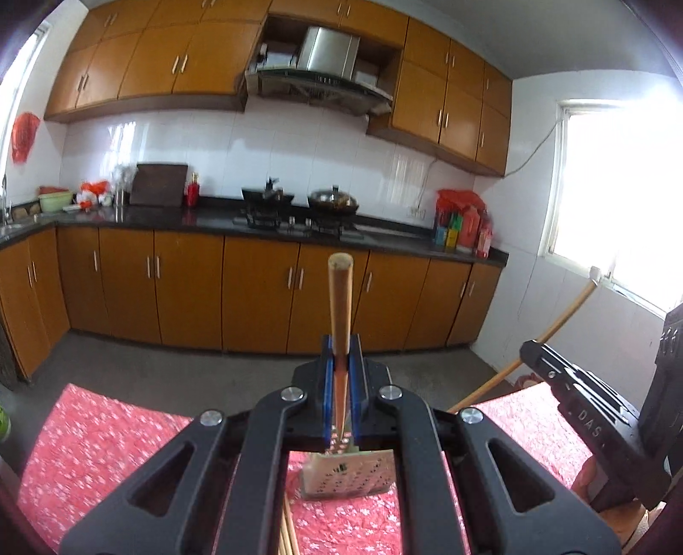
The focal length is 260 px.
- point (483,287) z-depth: 5.7 ft
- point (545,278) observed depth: 4.6 ft
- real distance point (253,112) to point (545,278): 7.5 ft
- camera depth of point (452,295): 5.5 ft
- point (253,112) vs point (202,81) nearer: point (202,81)
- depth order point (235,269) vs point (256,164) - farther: point (256,164)
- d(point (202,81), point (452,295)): 6.7 ft
